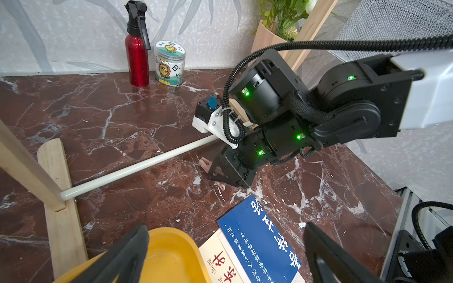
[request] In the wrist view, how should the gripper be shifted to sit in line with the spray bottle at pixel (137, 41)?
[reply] Left by 0.199m; up by 0.113m.
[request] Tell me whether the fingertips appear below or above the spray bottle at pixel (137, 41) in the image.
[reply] Below.
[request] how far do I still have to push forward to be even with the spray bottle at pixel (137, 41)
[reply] 0.352m.
